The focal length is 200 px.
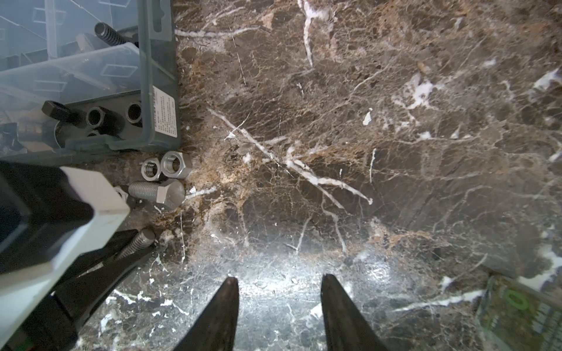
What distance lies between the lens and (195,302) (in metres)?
0.190

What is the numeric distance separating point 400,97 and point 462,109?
1.92 inches

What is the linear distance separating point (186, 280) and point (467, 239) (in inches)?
9.78

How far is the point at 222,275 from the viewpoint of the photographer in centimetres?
18.7

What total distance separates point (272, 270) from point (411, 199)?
13.3 cm

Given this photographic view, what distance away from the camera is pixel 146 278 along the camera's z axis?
198 millimetres

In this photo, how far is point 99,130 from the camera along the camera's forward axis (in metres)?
0.199

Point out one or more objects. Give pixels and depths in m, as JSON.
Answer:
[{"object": "held screw", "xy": [137, 243], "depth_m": 0.183}, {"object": "loose screw", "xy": [158, 192], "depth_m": 0.174}]

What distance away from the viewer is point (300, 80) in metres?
0.183

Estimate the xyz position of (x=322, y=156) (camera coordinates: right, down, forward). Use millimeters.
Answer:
(37, -15, 177)

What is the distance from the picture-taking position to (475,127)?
0.160m

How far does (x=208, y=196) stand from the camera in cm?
19.2

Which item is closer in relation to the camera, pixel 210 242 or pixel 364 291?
pixel 364 291

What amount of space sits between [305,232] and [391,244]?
2.86 inches

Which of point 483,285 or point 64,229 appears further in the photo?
point 483,285

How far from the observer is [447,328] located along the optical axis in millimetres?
158

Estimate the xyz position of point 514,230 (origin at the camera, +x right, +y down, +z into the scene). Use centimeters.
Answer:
(18.3, 4.2, 15.4)

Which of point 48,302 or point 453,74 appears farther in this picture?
point 453,74
